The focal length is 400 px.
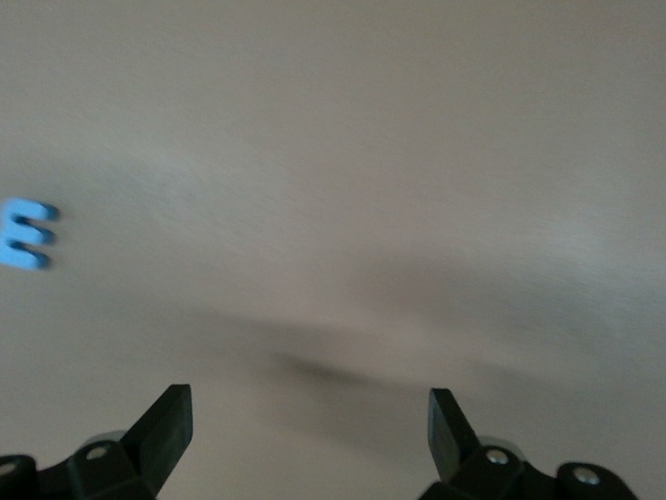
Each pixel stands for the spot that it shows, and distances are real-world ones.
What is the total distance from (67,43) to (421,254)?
0.224m

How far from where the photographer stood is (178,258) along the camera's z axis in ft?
0.721

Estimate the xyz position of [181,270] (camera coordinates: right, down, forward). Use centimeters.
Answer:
(-8.5, 0.9, 22.0)

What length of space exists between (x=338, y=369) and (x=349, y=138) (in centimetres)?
12.3

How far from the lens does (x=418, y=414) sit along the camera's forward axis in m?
0.216

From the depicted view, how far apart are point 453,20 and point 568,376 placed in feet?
0.643

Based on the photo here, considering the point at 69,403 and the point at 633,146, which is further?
the point at 69,403

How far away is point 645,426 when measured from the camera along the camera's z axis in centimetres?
21.0

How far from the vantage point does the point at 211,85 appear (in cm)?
21.5

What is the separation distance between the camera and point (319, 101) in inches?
8.36

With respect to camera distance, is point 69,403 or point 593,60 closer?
point 593,60

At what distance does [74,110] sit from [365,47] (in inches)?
6.38

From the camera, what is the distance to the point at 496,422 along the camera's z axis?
0.214 m

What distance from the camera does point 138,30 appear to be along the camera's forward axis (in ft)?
0.708

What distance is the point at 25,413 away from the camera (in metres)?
0.228

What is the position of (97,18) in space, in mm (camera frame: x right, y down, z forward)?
(-129, -128, 217)

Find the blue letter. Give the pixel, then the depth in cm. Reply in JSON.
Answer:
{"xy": [26, 233], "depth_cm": 21.7}
